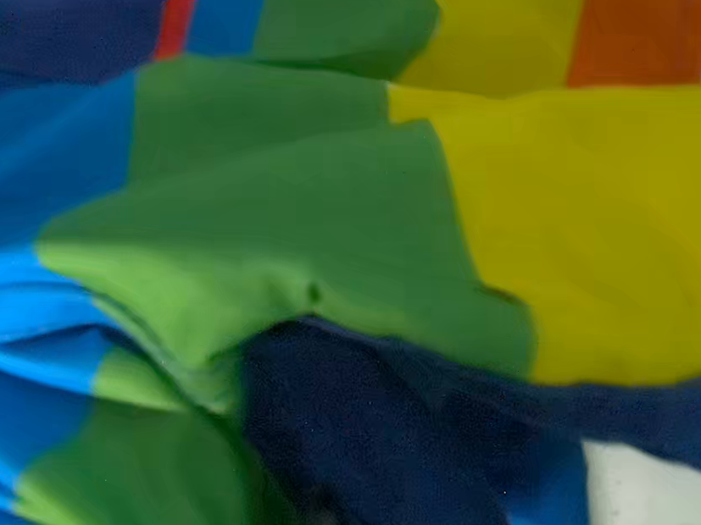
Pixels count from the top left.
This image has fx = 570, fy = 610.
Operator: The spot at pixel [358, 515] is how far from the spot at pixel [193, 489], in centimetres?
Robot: 2.7
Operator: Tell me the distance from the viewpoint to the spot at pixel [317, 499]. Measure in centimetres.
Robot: 10.0
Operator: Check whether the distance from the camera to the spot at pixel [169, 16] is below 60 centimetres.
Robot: Yes.
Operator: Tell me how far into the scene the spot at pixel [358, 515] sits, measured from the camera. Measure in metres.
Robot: 0.092
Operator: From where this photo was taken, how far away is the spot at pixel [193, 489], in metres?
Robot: 0.096
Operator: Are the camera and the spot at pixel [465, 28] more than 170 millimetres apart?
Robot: Yes.
